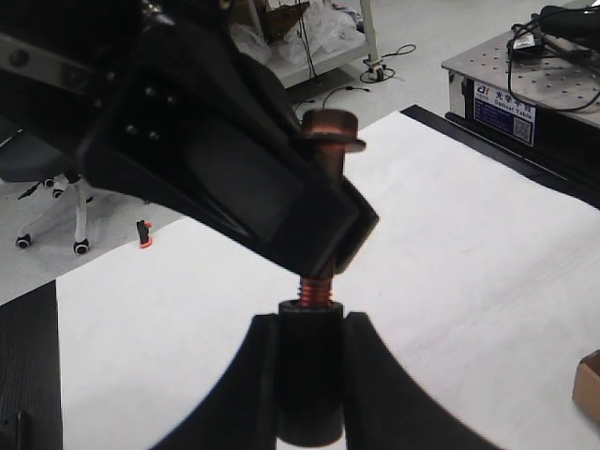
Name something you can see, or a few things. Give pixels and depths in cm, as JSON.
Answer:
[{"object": "black sleeve", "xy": [309, 385], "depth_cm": 10.5}]

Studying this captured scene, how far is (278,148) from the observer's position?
0.378 feet

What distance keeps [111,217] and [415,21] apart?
2.191 metres

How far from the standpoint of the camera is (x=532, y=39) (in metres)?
0.697

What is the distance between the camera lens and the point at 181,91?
4.56 inches

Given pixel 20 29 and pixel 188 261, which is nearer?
pixel 20 29

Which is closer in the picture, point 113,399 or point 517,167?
point 113,399

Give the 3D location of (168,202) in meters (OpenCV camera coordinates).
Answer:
(-0.037, -0.001, 0.124)

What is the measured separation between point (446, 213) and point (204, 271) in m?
0.308

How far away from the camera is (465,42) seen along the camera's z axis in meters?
2.567

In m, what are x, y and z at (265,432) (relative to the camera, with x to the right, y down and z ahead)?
(-0.006, 0.035, 0.072)

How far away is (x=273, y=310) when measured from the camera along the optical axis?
1.665 ft

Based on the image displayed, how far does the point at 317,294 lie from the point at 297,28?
2656 millimetres

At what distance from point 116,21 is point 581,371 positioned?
14.01 inches

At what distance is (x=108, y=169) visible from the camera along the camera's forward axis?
0.407ft

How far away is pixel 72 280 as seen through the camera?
65.1 cm

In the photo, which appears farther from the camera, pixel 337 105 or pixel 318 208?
pixel 337 105

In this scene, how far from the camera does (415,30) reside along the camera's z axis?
2.886 m
